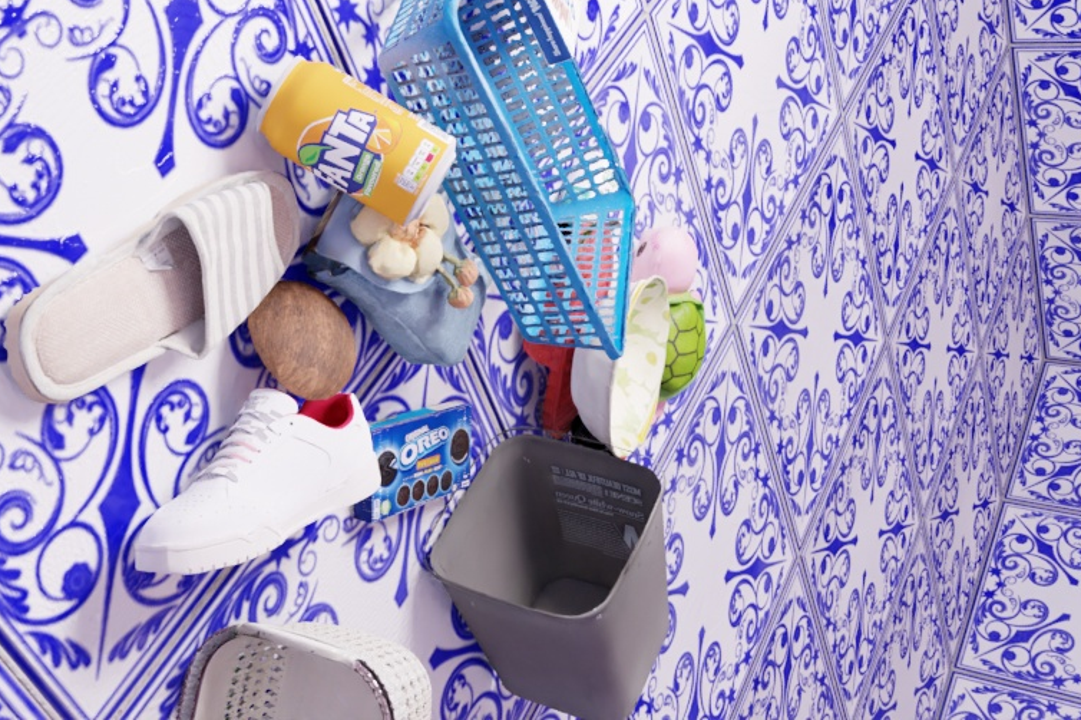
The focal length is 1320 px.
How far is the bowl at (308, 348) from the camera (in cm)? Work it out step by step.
Edge pixels: (269, 291), (343, 390)
Physical size across the view ≈ 9.7 cm
Size in pixels = √((343 − 269)² + (390 − 291)²) = 124 px
Distance from the camera = focal length × physical size / size in pixels = 1320 × 9.7 / 124 = 103.3 cm
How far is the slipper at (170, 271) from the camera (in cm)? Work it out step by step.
Edge pixels: (19, 387), (299, 208)
Physical size across the view ≈ 23.6 cm
Size in pixels = √((299 − 19)² + (387 − 208)²) = 332 px
Distance from the camera = focal length × physical size / size in pixels = 1320 × 23.6 / 332 = 93.8 cm
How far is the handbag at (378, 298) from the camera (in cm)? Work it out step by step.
Edge pixels: (333, 202), (476, 329)
Physical size across the view ≈ 16.1 cm
Size in pixels = √((476 − 333)² + (329 − 202)²) = 191 px
Distance from the camera = focal length × physical size / size in pixels = 1320 × 16.1 / 191 = 111.3 cm
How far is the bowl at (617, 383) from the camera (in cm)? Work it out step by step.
Edge pixels: (650, 277), (620, 458)
Physical size across the view ≈ 18.8 cm
Size in pixels = √((650 − 620)² + (458 − 277)²) = 183 px
Distance from the camera = focal length × physical size / size in pixels = 1320 × 18.8 / 183 = 135.6 cm
